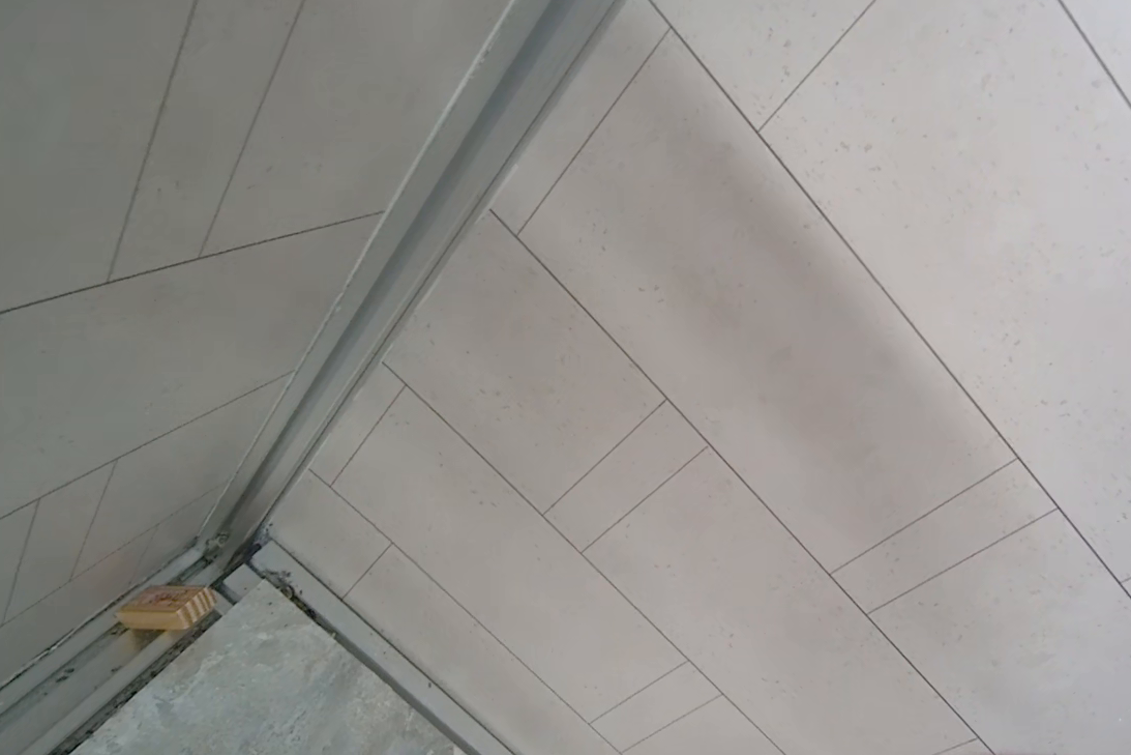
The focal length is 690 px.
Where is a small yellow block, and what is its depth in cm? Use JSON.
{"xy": [168, 609], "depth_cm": 47.8}
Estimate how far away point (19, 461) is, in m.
0.274
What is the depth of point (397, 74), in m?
0.288
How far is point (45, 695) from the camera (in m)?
0.437
